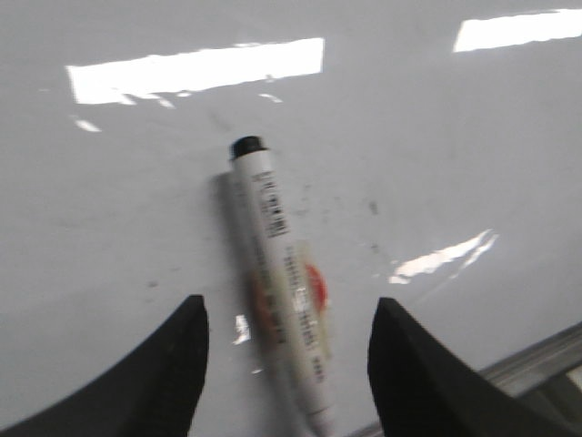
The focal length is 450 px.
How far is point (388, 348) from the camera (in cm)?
9.9
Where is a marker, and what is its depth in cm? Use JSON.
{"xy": [275, 255], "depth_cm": 17.1}
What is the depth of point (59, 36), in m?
0.180
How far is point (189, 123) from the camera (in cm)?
19.4
